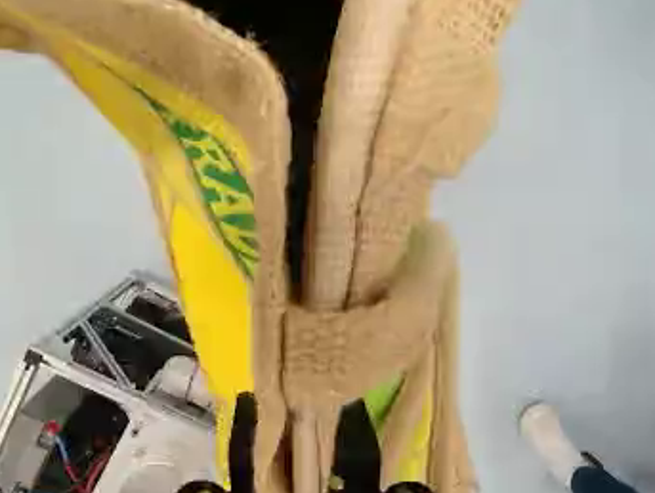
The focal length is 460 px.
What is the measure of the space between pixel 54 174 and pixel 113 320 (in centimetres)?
51.3

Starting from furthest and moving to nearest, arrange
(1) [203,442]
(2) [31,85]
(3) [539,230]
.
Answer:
(3) [539,230], (2) [31,85], (1) [203,442]

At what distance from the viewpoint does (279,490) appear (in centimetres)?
11.8

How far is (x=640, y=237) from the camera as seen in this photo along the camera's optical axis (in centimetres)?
129.8

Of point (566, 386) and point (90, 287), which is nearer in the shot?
point (90, 287)

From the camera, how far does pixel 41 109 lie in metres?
1.092

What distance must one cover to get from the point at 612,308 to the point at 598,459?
0.503m

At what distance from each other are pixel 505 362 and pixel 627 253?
1.453 feet

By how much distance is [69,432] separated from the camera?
0.752 metres

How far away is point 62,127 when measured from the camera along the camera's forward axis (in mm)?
1103

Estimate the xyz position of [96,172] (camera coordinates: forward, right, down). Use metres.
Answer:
(1.129, -0.575, -0.179)

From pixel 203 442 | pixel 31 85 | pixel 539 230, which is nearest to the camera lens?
pixel 203 442

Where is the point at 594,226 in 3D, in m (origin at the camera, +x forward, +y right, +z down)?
(1.279, 0.719, -0.047)

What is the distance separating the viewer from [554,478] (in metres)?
1.408

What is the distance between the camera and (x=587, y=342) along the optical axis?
133.9cm

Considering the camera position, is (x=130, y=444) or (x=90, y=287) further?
(x=90, y=287)

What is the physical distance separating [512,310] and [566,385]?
0.306m

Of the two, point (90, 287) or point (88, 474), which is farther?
point (90, 287)

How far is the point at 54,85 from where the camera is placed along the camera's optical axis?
1.080m

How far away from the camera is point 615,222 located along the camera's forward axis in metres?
1.283

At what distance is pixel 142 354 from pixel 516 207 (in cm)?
99.4

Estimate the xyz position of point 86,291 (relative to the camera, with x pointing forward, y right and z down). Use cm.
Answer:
(116.8, -63.9, 12.1)

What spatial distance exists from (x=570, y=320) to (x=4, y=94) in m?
1.582
